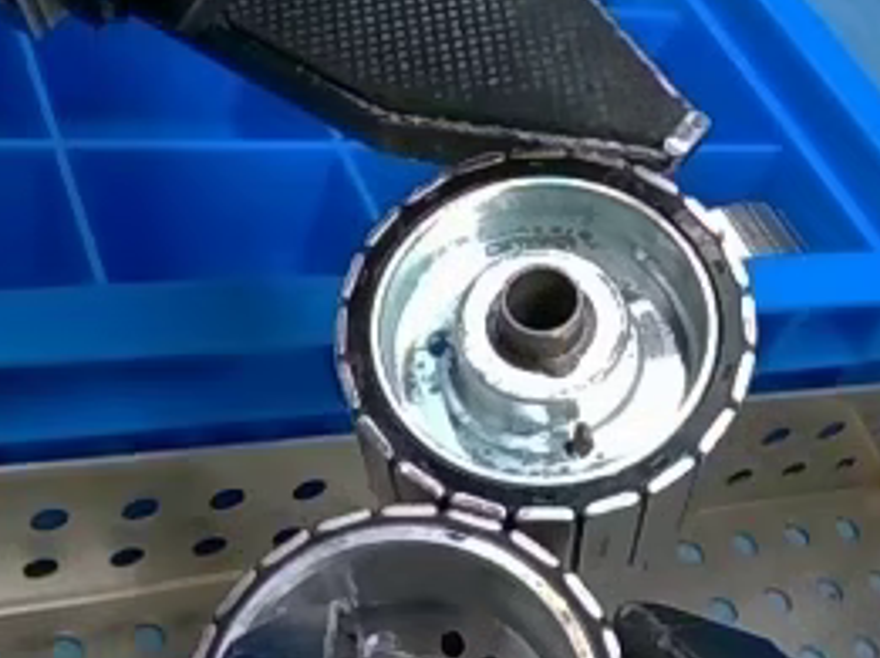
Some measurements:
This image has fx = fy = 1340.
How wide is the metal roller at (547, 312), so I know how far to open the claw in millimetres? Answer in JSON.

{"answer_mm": 35}

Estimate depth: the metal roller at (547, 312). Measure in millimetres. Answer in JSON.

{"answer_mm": 111}

